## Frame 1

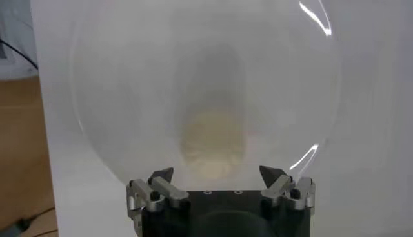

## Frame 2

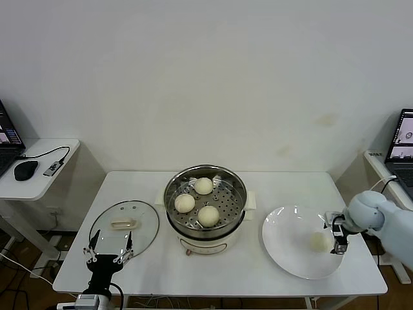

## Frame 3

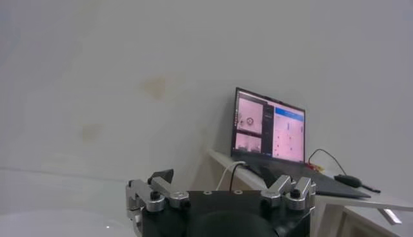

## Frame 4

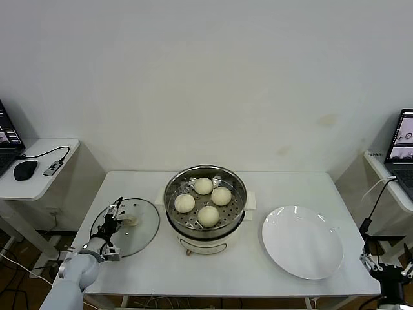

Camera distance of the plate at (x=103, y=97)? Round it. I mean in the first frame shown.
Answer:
It's about 23cm away.
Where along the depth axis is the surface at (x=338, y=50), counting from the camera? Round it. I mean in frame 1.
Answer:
29cm.
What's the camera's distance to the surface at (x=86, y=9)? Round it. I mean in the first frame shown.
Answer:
Estimated at 22cm.
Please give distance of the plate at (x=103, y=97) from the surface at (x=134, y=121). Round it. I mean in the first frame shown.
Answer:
About 4cm.
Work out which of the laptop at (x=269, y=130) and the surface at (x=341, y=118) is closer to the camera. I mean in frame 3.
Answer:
The laptop at (x=269, y=130), I think.
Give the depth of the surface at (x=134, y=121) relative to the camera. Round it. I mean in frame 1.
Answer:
Estimated at 24cm.
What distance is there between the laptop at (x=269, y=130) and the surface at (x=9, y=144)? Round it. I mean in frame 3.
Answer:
Close to 83cm.
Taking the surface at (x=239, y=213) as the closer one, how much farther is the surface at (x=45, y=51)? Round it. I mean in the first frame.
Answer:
9cm more distance.
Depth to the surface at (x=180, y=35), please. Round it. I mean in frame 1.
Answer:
That's 24cm.
